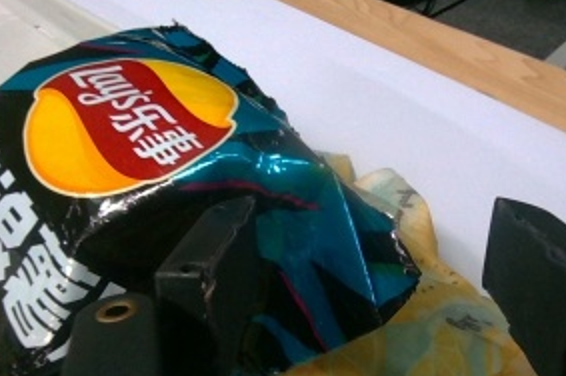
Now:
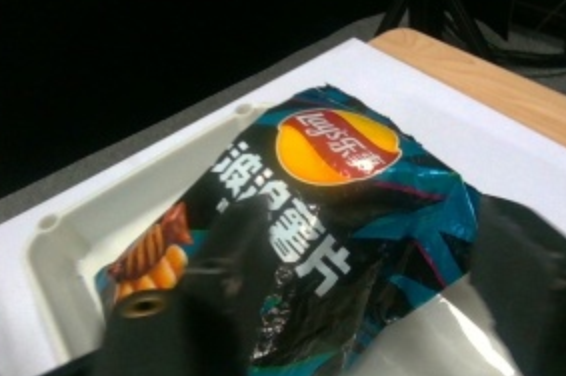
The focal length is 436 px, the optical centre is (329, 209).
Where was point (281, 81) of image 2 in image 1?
out of view
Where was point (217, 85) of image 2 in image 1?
hidden
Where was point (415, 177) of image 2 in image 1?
moved
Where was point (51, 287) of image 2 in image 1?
out of view
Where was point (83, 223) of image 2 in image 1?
out of view
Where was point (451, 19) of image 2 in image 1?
out of view
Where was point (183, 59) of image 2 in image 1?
out of view
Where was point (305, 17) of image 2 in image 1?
out of view
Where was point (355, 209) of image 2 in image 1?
moved
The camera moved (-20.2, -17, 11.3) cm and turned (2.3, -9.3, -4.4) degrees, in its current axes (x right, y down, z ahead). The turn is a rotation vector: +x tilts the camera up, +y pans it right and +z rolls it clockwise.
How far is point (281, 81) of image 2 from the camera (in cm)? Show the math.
Same point in image 1: out of view, so can't triangulate
Depth ≈ 43.8 cm
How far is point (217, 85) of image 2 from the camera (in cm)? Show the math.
Same point in image 1: hidden, so can't triangulate
Depth ≈ 128.4 cm
